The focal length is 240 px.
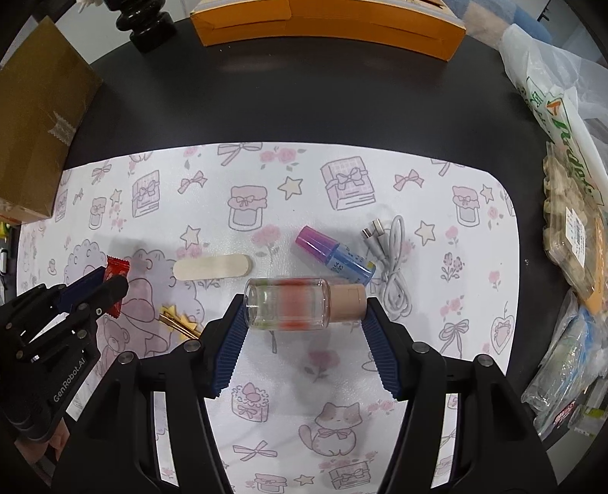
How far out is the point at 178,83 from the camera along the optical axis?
0.699 feet

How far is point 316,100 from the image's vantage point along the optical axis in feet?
0.650

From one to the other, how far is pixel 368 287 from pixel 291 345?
2.86 inches

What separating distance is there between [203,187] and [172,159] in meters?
0.054

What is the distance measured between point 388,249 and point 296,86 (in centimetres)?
18.4

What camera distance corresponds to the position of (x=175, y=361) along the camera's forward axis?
0.066 metres

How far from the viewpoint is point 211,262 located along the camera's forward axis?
0.588ft

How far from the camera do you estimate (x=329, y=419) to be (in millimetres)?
159

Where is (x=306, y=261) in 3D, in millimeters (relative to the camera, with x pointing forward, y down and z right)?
(177, 11, 2)

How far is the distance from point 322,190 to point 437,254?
0.357ft

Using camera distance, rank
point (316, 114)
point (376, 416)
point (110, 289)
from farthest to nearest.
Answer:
point (316, 114)
point (376, 416)
point (110, 289)

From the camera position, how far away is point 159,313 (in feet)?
0.576

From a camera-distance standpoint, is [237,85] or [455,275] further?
[237,85]

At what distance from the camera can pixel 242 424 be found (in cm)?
16.0

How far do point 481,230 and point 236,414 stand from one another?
27.6cm

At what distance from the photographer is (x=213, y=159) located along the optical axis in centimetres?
19.3

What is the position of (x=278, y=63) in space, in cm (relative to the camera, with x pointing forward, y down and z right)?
(20.8, -20.7, -2.9)

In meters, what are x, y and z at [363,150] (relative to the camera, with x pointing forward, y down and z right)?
(0.188, -0.083, 0.051)

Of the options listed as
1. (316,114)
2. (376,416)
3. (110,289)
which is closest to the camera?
(110,289)

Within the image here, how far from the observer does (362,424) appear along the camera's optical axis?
6.17 inches

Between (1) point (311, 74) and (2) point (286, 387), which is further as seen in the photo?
(1) point (311, 74)

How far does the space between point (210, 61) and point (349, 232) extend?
0.909 ft

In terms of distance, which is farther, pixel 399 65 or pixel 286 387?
pixel 399 65
